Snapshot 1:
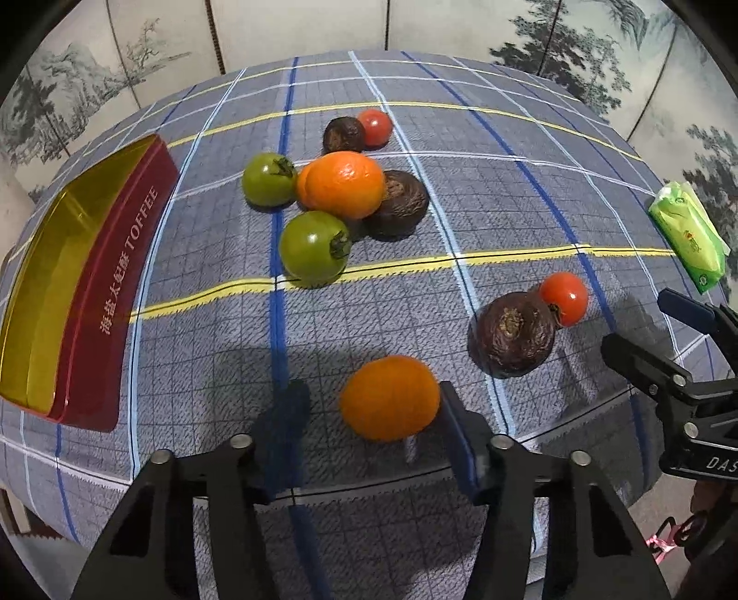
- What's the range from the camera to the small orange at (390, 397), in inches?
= 3.8
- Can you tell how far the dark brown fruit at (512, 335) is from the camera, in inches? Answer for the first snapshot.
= 4.6
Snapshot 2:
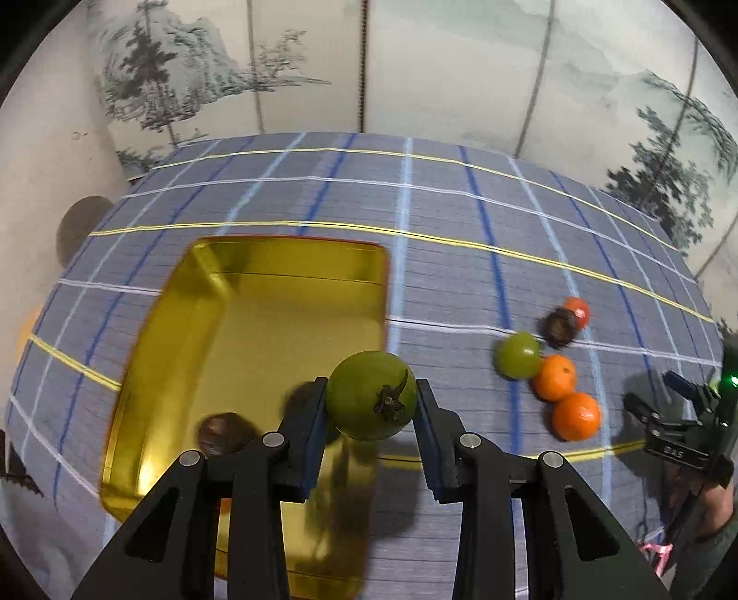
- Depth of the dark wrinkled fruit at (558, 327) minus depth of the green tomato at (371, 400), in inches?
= 4.5
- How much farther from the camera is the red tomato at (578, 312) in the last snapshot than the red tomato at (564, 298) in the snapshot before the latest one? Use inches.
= 3.4
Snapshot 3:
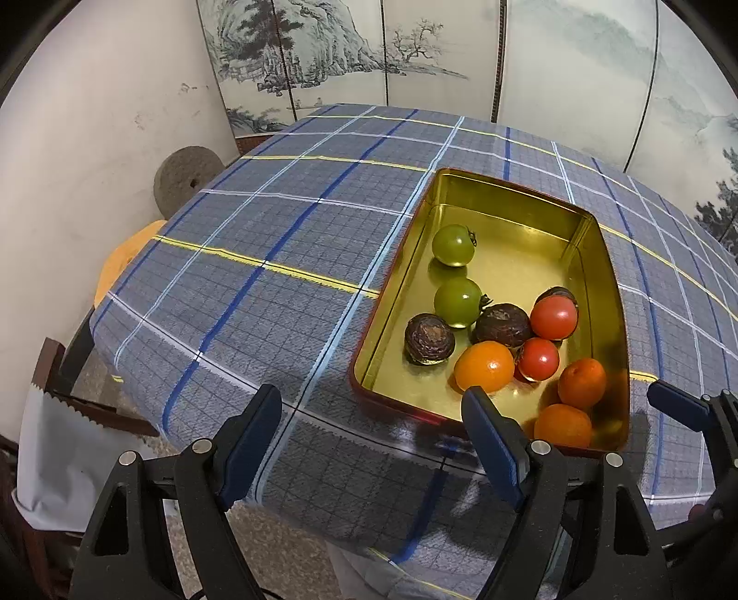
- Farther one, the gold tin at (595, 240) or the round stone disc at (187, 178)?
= round stone disc
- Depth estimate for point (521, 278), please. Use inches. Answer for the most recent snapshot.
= 9.1
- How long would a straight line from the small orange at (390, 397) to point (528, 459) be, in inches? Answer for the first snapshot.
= 2.0
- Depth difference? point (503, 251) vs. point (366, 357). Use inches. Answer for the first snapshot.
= 1.2
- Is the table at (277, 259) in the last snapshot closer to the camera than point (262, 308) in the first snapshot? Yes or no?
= no
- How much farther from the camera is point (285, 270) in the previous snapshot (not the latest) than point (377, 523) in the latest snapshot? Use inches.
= 4.3
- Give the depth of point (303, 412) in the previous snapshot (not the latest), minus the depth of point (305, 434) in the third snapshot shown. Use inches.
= -3.2
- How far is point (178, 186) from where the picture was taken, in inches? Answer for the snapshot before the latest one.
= 14.4
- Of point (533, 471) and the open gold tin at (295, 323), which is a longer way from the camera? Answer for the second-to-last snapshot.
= open gold tin at (295, 323)
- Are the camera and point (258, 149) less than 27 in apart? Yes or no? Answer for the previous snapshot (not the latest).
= yes
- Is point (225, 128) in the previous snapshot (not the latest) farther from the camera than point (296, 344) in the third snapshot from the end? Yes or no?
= yes
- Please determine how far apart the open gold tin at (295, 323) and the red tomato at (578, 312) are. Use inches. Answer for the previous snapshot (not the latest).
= 10.0
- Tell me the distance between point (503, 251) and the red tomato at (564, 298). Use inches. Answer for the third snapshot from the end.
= 2.1
